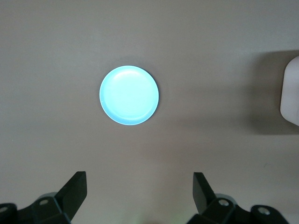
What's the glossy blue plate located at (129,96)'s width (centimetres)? Approx. 18.7 centimetres.
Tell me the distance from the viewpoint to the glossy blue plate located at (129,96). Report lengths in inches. Approx. 22.6 inches.
